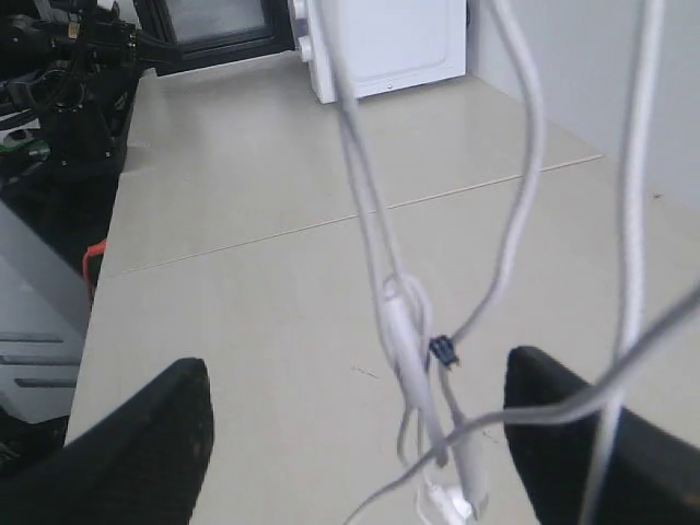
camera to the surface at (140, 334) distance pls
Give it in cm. roughly 57.9 centimeters
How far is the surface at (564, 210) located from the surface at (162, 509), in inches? roughly 25.6 inches
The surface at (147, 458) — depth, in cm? roughly 8.7 centimeters
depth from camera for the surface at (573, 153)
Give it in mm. roughly 777 millimeters
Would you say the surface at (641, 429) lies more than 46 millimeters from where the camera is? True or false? true
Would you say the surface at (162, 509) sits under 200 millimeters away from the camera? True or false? true
